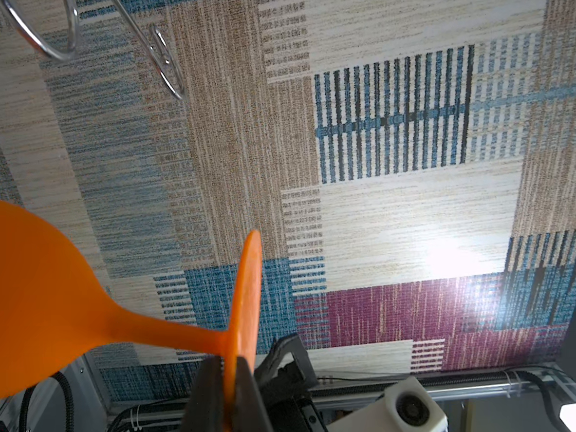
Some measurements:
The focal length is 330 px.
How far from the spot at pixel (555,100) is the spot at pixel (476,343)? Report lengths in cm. I'd say 43.5 cm.
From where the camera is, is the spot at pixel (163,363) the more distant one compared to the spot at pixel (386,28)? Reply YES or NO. YES.
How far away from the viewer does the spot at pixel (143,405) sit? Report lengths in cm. The spot at pixel (143,405) sits about 72.5 cm away.
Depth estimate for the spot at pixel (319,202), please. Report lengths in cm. Depth: 55.5 cm.
